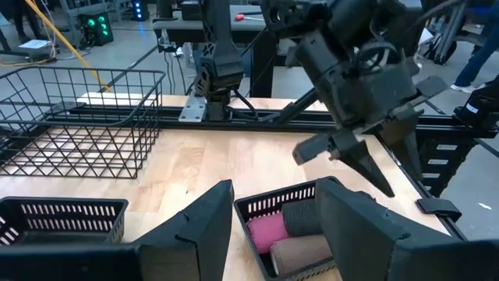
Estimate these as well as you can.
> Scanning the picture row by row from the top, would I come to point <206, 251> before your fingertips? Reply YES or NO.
NO
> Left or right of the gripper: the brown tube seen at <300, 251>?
right
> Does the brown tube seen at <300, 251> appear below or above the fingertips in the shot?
below
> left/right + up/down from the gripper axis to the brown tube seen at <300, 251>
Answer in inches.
1.8 to the right and 6.2 down
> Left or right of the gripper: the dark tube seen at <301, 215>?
right
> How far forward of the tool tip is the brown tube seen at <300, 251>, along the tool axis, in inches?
5.1
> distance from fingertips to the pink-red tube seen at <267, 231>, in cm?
21.6
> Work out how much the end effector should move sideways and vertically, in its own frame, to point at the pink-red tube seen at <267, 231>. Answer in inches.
0.4 to the right and 5.9 down
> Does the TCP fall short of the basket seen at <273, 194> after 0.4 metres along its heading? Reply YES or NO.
NO
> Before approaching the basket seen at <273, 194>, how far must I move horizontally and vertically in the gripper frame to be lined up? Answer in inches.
0.7 to the right and 4.9 down
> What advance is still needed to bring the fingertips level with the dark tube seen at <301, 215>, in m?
0.160
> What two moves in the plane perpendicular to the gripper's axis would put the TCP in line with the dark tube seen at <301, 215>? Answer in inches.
1.9 to the right and 5.1 down
